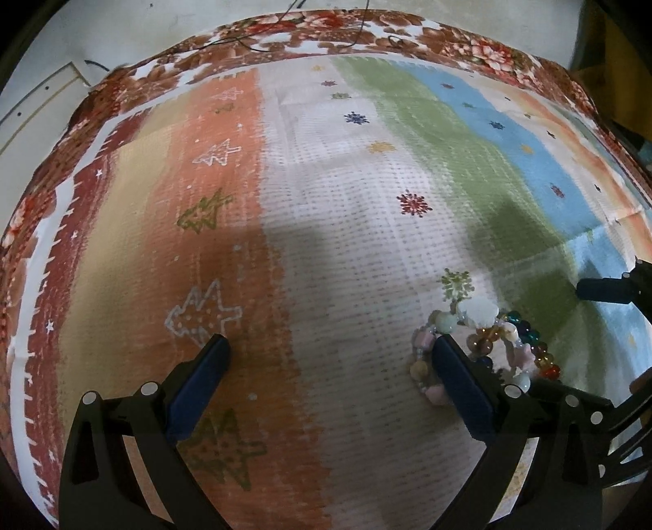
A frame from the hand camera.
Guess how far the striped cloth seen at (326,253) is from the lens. 13.0 centimeters
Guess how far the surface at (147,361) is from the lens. 9.8 centimeters
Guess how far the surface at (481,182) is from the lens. 16.4 centimeters
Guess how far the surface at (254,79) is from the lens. 26.9 centimeters
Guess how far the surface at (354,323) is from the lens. 11.2 centimeters
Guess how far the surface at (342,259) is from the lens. 12.8 centimeters
